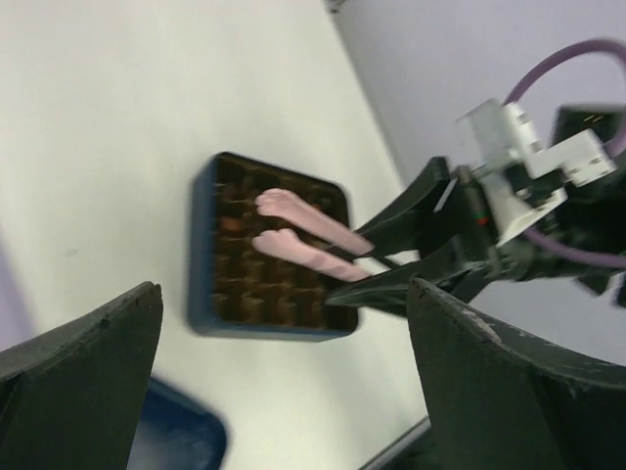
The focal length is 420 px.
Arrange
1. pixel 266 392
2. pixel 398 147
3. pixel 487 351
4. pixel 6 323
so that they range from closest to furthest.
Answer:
pixel 487 351 < pixel 6 323 < pixel 266 392 < pixel 398 147

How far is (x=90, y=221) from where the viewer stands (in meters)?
0.39

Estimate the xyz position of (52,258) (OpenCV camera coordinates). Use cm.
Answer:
(-22.9, 2.0, 35.6)

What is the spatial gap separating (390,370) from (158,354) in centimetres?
30.4

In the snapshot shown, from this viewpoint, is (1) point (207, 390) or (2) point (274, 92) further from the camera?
(2) point (274, 92)

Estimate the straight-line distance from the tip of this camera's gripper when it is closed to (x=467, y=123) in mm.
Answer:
152

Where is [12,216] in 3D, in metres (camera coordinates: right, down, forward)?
(-0.260, -0.016, 0.348)

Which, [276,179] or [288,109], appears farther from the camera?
[288,109]

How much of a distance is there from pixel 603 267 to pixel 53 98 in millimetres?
490

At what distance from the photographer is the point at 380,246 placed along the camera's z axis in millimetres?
333

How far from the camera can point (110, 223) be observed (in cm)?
39.7

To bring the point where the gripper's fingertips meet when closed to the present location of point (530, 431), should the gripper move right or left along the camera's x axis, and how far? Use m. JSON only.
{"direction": "right", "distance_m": 0.049}

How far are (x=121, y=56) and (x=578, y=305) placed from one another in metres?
0.70

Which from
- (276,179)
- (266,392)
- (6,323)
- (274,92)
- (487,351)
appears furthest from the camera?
(274,92)

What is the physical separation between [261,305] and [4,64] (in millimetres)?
341

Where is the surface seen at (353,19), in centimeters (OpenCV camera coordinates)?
(7.7, -41.4, 81.5)

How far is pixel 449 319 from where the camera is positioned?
11.2 cm

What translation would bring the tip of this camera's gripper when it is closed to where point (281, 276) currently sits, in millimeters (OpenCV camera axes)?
(-24, 25, 300)

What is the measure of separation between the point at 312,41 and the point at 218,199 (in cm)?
39.8

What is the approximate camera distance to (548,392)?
71mm

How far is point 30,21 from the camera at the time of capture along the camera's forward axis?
0.42 m

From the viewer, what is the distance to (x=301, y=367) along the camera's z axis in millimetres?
474

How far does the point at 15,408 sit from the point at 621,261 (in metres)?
0.31

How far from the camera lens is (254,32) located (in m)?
0.62

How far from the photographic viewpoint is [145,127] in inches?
17.94

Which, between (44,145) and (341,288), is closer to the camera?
(341,288)

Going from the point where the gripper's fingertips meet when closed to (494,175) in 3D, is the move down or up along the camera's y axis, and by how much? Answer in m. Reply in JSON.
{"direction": "up", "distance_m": 0.050}
